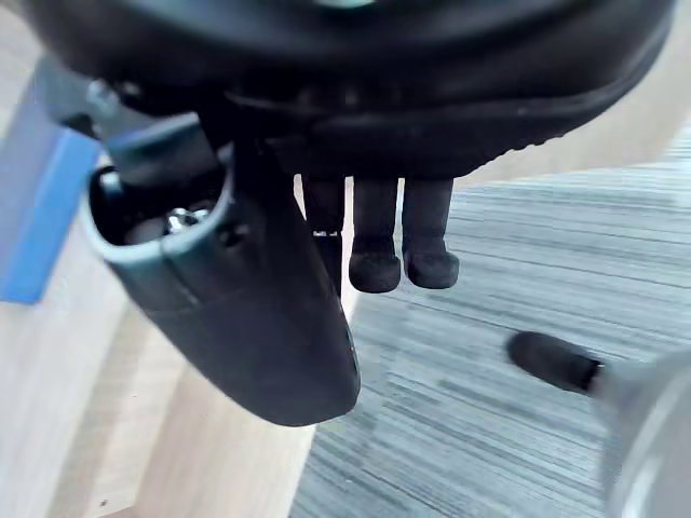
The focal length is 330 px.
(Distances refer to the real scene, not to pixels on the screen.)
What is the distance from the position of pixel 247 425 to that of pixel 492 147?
72.3 cm

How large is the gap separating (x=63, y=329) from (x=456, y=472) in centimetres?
57.4

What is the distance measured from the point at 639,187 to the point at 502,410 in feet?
1.369

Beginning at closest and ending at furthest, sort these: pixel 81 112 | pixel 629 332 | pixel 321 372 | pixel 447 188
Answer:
pixel 81 112 → pixel 321 372 → pixel 447 188 → pixel 629 332

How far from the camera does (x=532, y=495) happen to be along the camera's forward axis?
1.573 ft

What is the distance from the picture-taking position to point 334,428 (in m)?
0.648

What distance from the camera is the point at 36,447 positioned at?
0.287 m

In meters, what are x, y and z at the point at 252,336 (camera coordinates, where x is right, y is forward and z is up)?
(-0.019, 0.061, -0.014)

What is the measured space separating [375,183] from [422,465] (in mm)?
593

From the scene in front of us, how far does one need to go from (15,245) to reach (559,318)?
2.318 feet

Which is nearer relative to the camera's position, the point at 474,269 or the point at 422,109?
the point at 422,109

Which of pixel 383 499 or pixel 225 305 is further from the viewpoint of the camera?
pixel 383 499

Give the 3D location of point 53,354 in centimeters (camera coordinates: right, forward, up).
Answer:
(-29.1, 31.4, -8.9)

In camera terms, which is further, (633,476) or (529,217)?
(529,217)

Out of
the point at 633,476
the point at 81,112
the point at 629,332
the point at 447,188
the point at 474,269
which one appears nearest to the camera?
the point at 81,112

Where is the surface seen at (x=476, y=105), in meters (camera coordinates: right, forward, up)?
(0.022, 0.058, 0.028)

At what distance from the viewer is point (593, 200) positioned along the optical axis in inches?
21.28

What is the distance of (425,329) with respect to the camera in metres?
0.615

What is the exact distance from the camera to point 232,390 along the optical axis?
7.2 cm

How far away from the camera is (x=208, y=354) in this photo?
62 millimetres

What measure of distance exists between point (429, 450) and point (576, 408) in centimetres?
23.9

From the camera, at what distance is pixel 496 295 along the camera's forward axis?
57.4 cm

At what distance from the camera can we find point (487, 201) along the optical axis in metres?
0.623
